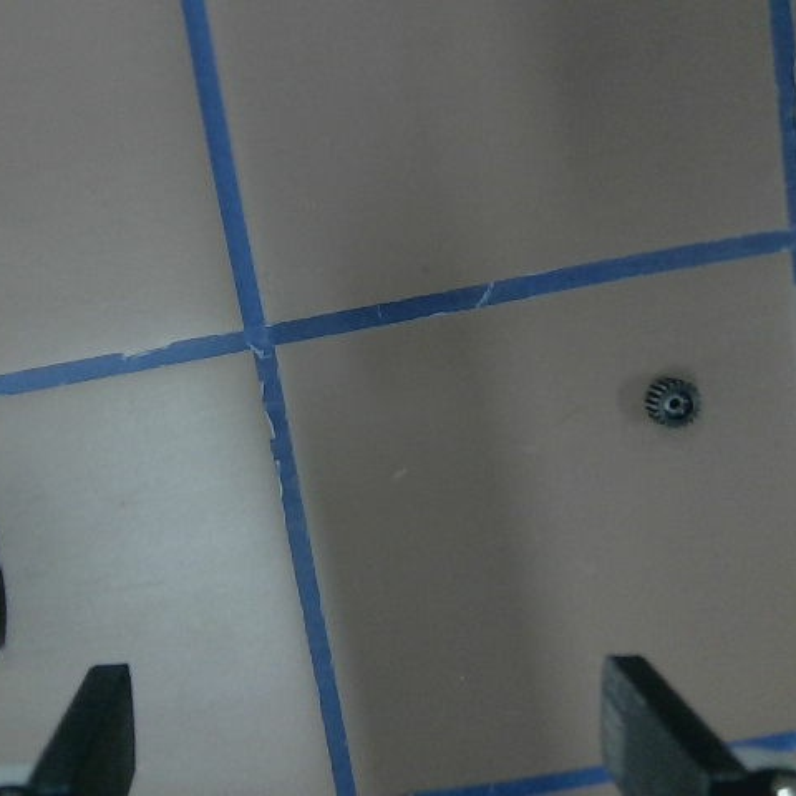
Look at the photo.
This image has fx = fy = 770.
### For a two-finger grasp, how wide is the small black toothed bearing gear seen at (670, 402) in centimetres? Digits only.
2.3

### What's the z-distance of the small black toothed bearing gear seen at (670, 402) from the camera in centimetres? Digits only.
34.7

